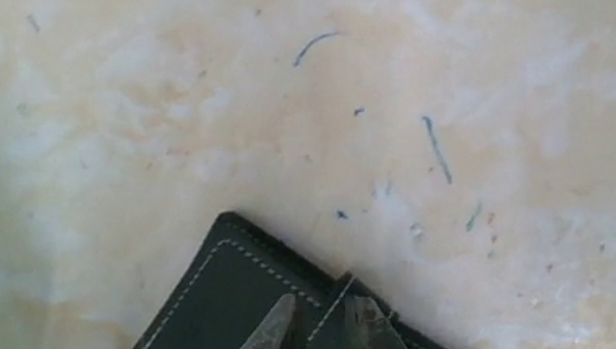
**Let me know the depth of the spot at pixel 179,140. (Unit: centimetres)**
approximately 25.0 centimetres

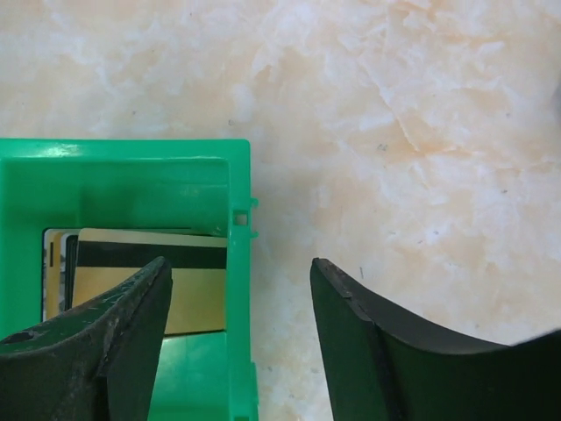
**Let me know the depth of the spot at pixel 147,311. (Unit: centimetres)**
approximately 10.9 centimetres

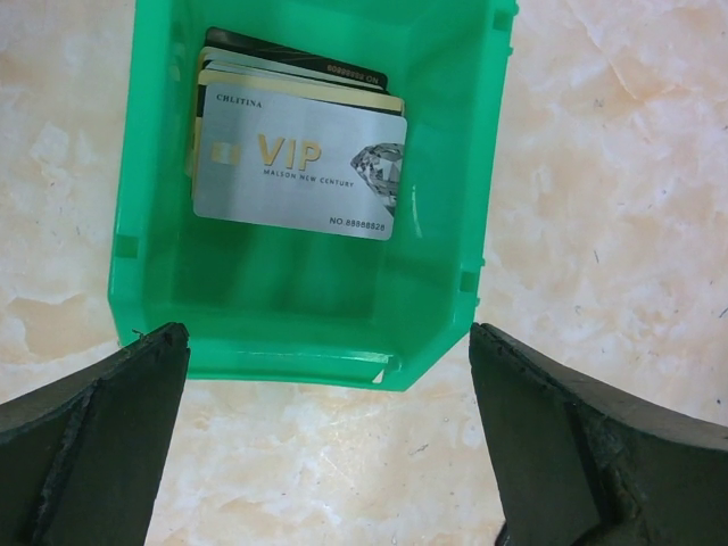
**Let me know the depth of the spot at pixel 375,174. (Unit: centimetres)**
approximately 20.7 centimetres

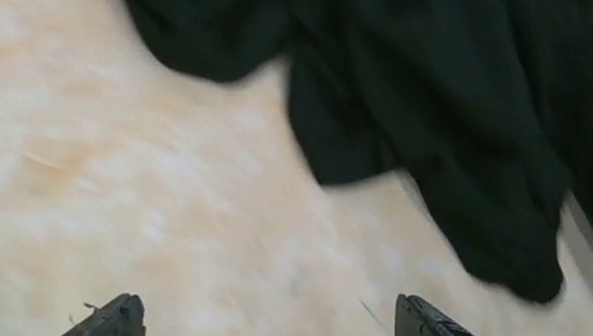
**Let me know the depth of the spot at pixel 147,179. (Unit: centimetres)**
approximately 34.0 centimetres

